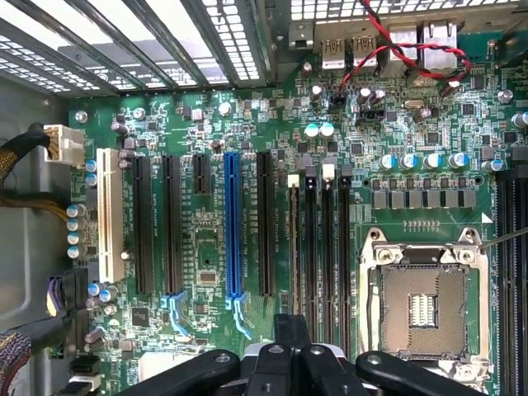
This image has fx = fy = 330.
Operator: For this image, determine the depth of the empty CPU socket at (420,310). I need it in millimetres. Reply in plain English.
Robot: The distance from the camera to the empty CPU socket at (420,310) is 201 mm.
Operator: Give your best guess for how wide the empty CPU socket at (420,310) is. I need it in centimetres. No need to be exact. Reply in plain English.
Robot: The empty CPU socket at (420,310) is approximately 5 cm in width.
